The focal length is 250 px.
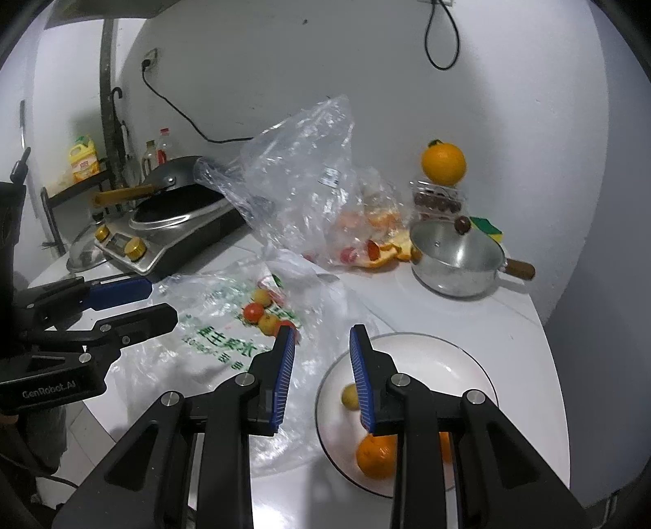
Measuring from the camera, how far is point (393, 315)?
33.1cm

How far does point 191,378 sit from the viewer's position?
24.0cm

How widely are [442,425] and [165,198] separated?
1.992ft

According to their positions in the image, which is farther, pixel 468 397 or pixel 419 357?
pixel 419 357

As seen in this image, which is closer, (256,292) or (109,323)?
(109,323)

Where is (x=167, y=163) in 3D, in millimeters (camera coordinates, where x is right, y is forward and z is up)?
(-406, 521, 262)

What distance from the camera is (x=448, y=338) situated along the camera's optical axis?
29.1 cm

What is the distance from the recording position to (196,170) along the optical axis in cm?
48.6

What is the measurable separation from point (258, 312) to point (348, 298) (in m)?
0.13

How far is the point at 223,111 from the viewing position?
633mm

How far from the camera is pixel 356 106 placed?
0.53 meters

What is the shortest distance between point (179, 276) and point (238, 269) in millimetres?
91

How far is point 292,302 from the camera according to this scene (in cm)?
32.4

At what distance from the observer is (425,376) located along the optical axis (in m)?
0.24

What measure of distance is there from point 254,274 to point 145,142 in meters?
0.94

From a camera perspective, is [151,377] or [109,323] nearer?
[109,323]

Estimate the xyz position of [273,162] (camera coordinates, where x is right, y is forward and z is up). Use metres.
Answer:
(-0.080, 0.360, 0.156)

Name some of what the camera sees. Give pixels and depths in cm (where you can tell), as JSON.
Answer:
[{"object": "crumpled clear bag", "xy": [309, 170]}, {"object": "small yellow fruit", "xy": [349, 397], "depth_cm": 20.7}, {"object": "large orange", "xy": [443, 163], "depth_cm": 42.6}, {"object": "wok cooker", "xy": [174, 219], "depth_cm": 41.3}, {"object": "white plate", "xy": [428, 366], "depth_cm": 24.5}, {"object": "flattened green-printed plastic bag", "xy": [227, 338], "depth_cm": 29.9}]
